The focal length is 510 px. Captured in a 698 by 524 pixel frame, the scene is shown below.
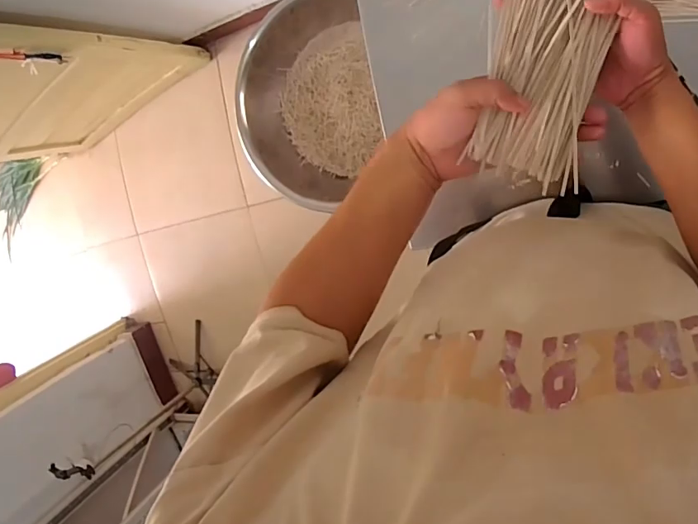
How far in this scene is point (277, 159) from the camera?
1.628m

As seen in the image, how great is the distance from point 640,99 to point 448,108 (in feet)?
0.577

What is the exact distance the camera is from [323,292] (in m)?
0.443

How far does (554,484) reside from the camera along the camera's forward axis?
0.663 feet

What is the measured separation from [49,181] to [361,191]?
2236mm

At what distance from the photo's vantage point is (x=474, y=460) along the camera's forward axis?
231 mm

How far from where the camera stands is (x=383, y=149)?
17.86 inches

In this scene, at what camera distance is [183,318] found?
2.003m

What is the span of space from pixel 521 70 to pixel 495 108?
0.133ft

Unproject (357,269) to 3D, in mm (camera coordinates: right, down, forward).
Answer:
(8, 7, 450)

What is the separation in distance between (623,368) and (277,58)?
1.603m

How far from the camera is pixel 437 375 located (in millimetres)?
302

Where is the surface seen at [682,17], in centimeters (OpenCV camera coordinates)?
(43.2, -32.6, 51.2)

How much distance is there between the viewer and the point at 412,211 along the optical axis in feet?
1.509

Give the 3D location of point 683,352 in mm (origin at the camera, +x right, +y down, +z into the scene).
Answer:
(186, 59, 243)

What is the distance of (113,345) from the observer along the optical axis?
1.896 m
